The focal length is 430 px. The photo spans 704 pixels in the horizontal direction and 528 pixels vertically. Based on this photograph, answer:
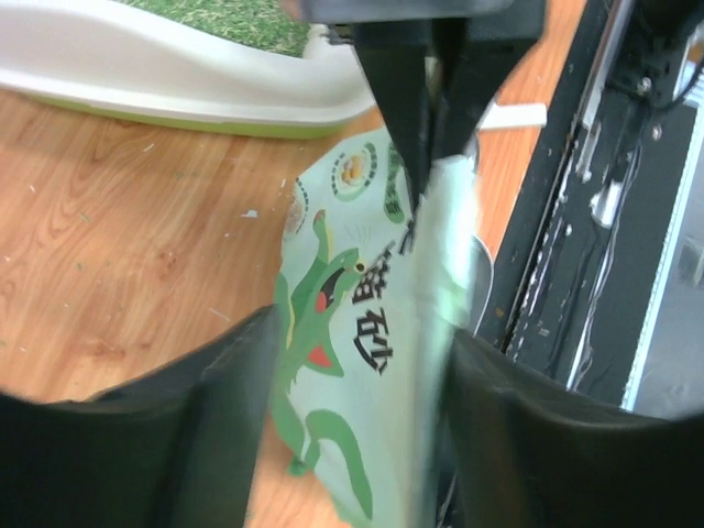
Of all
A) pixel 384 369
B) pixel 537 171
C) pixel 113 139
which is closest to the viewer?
pixel 384 369

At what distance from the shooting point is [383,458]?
0.567ft

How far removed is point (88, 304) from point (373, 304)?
293 mm

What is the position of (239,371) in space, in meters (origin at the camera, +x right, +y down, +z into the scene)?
(-0.030, 0.026, 0.108)

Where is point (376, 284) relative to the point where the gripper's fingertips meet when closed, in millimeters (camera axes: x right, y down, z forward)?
(9, -11, 47)

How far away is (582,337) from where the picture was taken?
40.0cm

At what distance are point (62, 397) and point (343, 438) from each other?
283 mm

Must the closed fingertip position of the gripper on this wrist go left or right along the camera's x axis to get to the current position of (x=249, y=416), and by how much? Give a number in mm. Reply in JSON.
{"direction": "left", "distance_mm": 30}

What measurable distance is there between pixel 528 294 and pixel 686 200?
0.671 feet

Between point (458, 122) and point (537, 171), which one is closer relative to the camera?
point (458, 122)

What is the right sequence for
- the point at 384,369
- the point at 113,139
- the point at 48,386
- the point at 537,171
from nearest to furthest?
the point at 384,369 → the point at 48,386 → the point at 113,139 → the point at 537,171

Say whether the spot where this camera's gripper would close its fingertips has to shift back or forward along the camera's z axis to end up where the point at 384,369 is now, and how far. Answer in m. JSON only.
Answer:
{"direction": "forward", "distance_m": 0.029}

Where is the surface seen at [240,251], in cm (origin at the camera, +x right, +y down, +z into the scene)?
(-10.6, -1.5, 38.5)

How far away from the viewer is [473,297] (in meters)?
0.368

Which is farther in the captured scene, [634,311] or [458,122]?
[634,311]

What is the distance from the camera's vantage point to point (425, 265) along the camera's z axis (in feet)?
0.507

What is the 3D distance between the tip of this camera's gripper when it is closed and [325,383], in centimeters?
7.7

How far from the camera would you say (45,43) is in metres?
0.277

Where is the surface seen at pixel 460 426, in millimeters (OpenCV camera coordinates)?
(28, 43, 117)

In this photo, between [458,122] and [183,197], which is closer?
[458,122]

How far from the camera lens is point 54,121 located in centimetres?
38.8

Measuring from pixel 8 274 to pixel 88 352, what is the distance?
3.82 inches

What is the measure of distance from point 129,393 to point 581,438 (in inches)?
2.82

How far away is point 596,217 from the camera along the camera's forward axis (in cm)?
42.6

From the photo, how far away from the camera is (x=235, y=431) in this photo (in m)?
0.107

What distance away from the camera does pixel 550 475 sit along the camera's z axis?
0.063 m

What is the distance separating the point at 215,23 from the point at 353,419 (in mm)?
398
